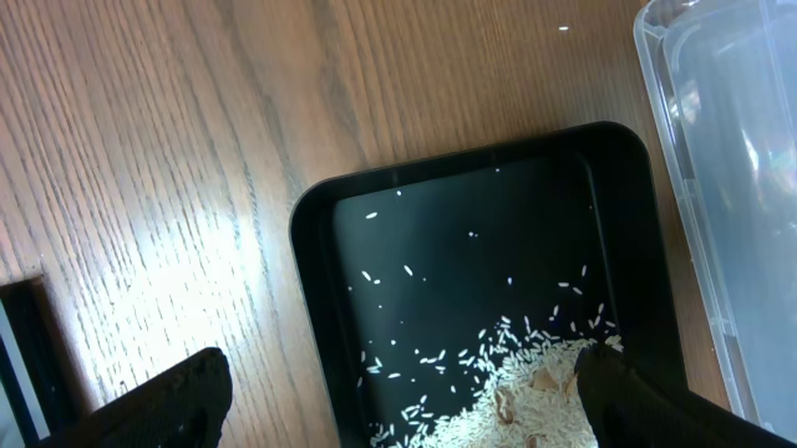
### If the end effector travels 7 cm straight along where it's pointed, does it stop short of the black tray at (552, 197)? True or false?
true

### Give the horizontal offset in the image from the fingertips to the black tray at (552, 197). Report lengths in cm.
Estimate: 9.1 cm right.

